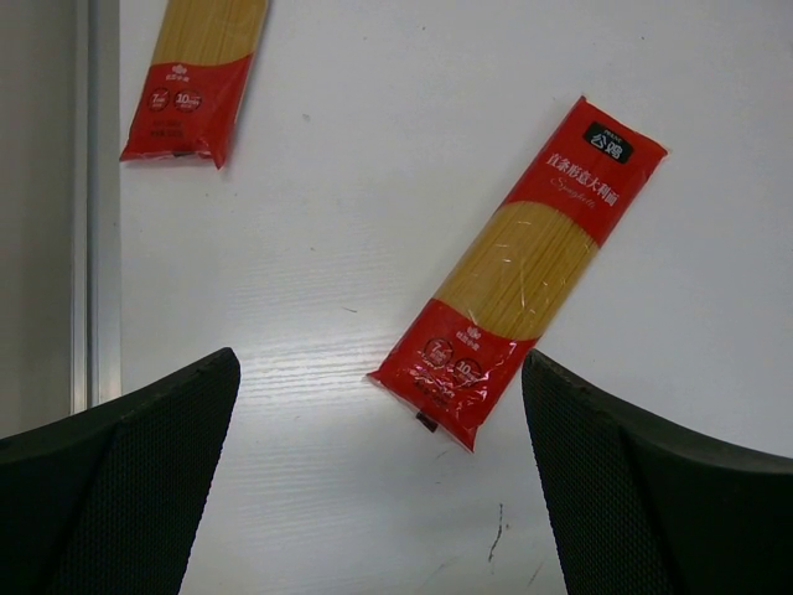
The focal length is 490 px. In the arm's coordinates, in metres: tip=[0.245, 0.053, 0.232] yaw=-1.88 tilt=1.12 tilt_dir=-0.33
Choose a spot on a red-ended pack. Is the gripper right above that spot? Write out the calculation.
Red-ended pack: at (455, 360)
Going straight down, the gripper lands at: (380, 393)
Offset right in the image ~ 0.052 m
Offset up in the image ~ 0.022 m
Image right, in the arm's axes = (cos(yaw), sin(yaw)) = (cos(-1.88), sin(-1.88)) = (-0.304, -0.953)
Image up, in the arm's axes = (-sin(yaw), cos(yaw)) = (0.953, -0.304)
Move = offset right * image right + offset up * image up = 0.052 * (-0.304, -0.953) + 0.022 * (0.953, -0.304) = (0.005, -0.056) m
New position = tip + move = (0.245, 0.053) + (0.005, -0.056) = (0.250, -0.003) m
Distance to move = sqrt(0.005**2 + (-0.056)**2) = 0.056 m
Lined up (within 0.02 m)? 0.056 >= 0.02, so no
